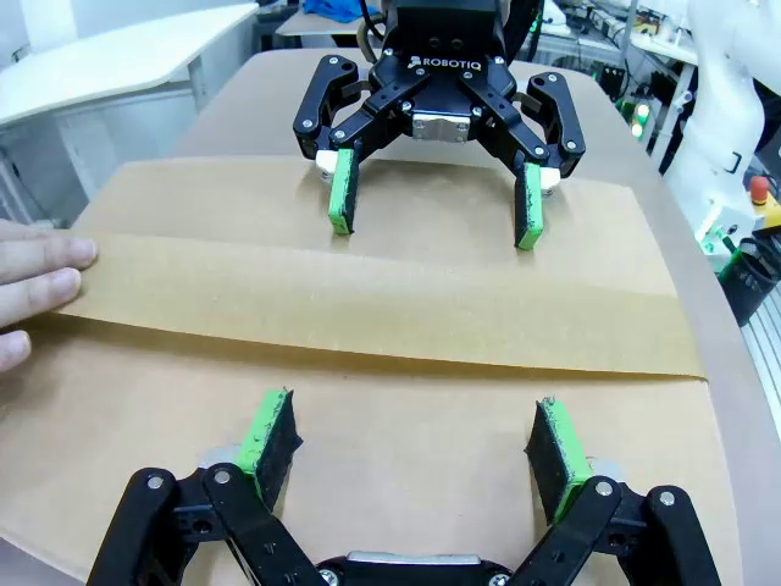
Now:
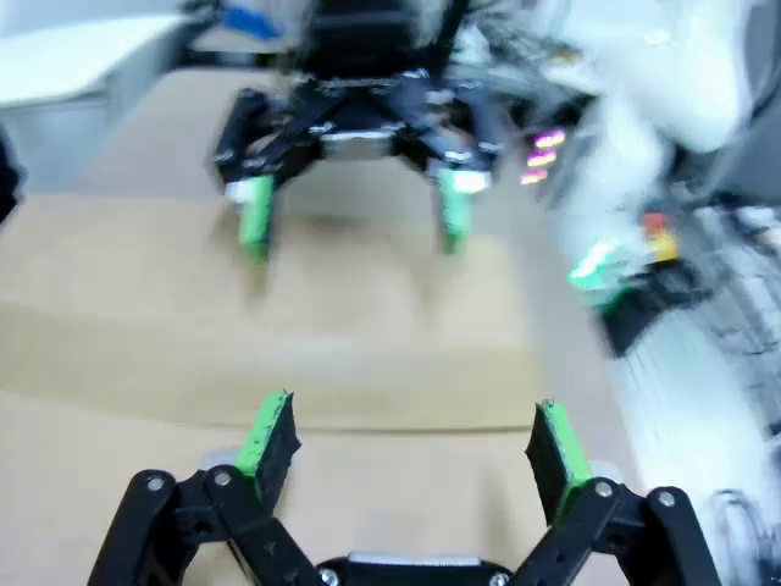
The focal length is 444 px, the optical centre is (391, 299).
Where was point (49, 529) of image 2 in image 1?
hidden
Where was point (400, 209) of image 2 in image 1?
hidden
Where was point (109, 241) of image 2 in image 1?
[206, 198]
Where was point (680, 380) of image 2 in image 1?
out of view
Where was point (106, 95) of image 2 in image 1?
[192, 84]
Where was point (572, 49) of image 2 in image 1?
[658, 15]
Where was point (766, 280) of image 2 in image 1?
out of view
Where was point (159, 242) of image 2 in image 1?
[261, 196]
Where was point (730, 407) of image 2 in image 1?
out of view
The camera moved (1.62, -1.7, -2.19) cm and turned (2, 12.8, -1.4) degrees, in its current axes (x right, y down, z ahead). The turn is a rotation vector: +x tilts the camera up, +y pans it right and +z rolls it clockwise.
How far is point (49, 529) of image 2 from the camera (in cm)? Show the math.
Match in image 1: hidden, so can't triangulate
Depth ≈ 11.8 cm
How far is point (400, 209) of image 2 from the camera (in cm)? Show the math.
Match in image 1: hidden, so can't triangulate
Depth ≈ 47.8 cm
